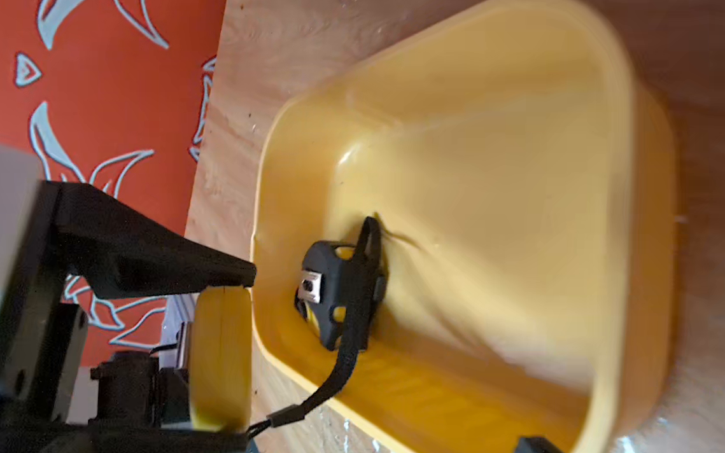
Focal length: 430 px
[request] Give me the depth of the black tape measure at (339, 297).
[reply] 10.6 inches
[request] how far the black tape measure at (339, 297) from the storage box at (505, 146)
[reply] 4.9 inches
[request] Farther one, the storage box at (505, 146) or the spot at (677, 389)?
[reply] the storage box at (505, 146)
[request] What's farther from the viewpoint: the round yellow tape measure at (220, 356) or the spot at (471, 172)?
[reply] the spot at (471, 172)
[request] What is the distance between the camera and the spot at (7, 105)?
[reply] 21.9 inches
[request] How far does the camera sit from the spot at (39, 51)?
[reply] 21.9 inches
[request] depth of the spot at (198, 394)
[reply] 6.1 inches
[request] Tell me the distance from the viewpoint to the spot at (117, 167).
[reply] 26.1 inches
